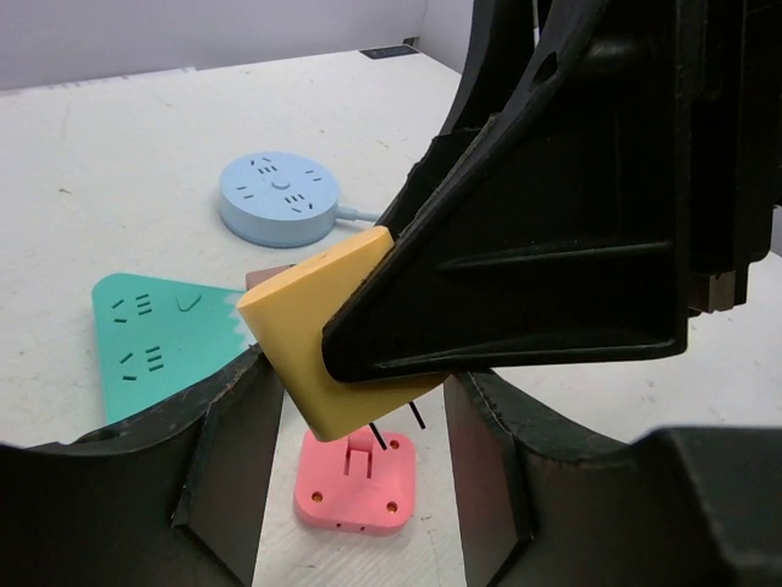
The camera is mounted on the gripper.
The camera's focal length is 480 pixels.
**If something is placed just right of the teal power strip in the picture, is it on the side of the teal power strip that faces the pink socket block located at (354,486)?**
Yes.

**If you flipped this picture across its vertical axis, on which side of the teal power strip would the yellow plug be: right or left?**
Left.

**Suppose a radar at the camera lens pinged once. Would the echo off the pink socket block located at (354,486) arrive after the echo off the round blue socket?**
No.

**Gripper's leading side when heading for the round blue socket, camera view: right or left?**
Left.

